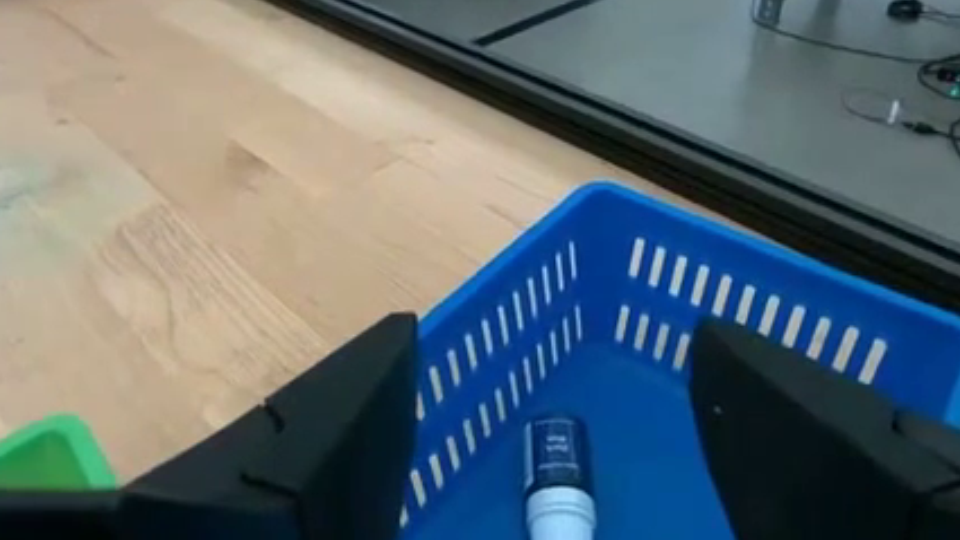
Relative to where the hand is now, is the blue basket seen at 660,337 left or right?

Hmm, right.

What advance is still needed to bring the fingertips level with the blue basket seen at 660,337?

That'd be 10.8 cm.

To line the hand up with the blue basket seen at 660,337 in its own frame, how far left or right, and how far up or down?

The gripper should go 4.6 cm to the right and 6.2 cm down.

